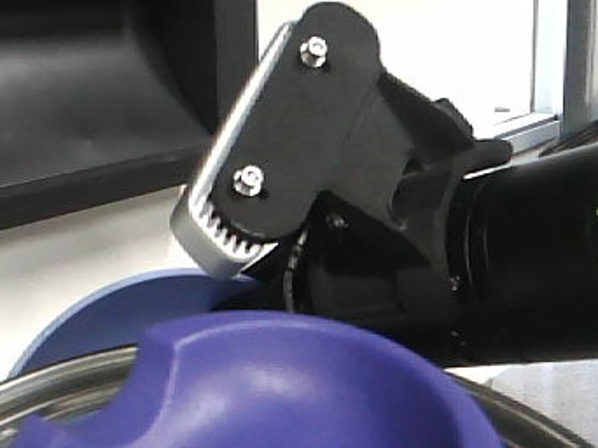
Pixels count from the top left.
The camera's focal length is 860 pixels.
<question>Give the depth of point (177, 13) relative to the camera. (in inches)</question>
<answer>19 in.</answer>
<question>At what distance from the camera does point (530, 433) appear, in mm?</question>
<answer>190 mm.</answer>
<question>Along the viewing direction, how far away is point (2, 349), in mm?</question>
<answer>476 mm.</answer>
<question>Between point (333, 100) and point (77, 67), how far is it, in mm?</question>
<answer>275 mm.</answer>
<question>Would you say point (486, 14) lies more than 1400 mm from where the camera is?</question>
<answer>No.</answer>
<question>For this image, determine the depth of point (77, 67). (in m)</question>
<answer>0.46 m.</answer>
